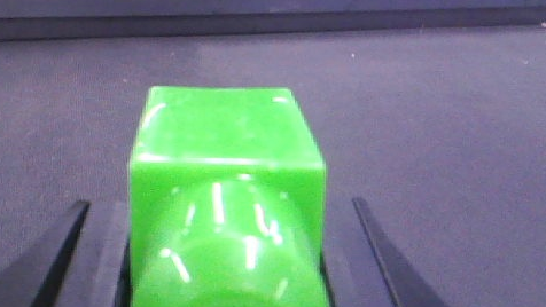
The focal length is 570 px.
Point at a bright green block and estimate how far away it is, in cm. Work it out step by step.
Pixel: (227, 168)
Opposite edges: (131, 231), (321, 231)
Size in pixels = 321 - 131 = 190 px
True size ≈ 3.2 cm
Distance = focal length * true size / size in pixels = 570 * 3.2 / 190 = 9.6 cm
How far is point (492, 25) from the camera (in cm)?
111.2
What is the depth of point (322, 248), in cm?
9.4
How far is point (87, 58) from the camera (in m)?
0.874
